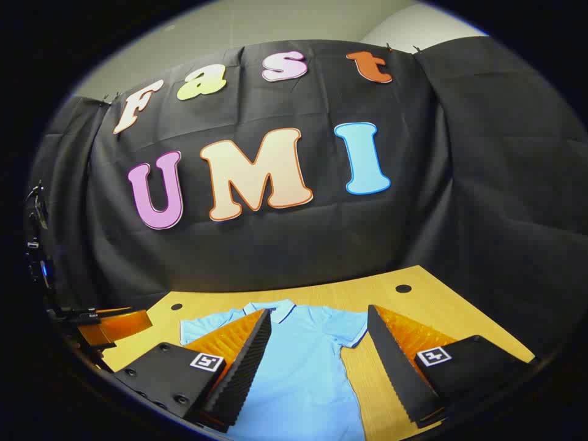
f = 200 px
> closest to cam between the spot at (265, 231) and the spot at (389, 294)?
The spot at (389, 294)
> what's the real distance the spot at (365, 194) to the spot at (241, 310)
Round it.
62 cm
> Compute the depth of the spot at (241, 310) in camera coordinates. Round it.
57 cm
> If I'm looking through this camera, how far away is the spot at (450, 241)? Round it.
65 cm
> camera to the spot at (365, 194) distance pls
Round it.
65 cm
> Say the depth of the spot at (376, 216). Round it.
66 cm
